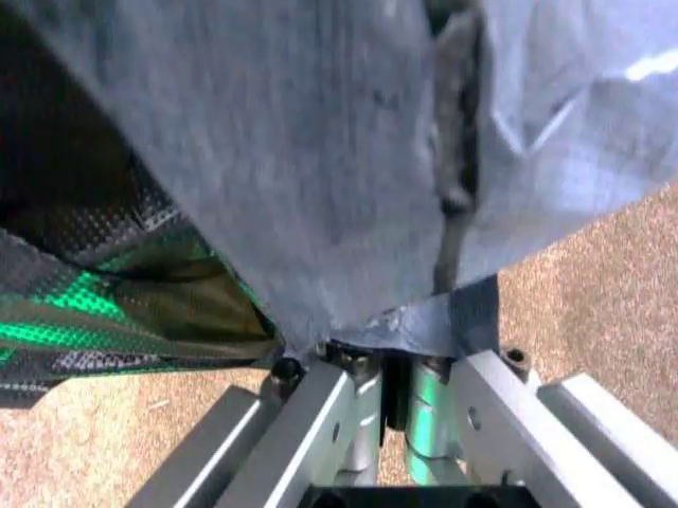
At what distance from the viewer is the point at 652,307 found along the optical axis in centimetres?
33.1

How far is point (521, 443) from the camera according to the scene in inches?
2.46

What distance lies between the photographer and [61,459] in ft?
0.952

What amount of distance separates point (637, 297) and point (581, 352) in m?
0.076

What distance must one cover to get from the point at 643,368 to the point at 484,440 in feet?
1.154

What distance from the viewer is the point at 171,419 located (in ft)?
0.970

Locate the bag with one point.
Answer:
(318, 158)

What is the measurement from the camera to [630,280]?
0.337 m

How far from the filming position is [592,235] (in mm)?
348

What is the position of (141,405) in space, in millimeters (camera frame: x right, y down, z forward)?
(-170, 98, 300)

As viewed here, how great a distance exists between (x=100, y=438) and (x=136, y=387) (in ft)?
0.134

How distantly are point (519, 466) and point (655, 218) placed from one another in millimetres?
417

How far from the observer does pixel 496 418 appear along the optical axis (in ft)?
0.229

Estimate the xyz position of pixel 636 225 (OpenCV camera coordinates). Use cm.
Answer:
(30.7, -2.4, 35.1)

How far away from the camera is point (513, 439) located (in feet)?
0.213
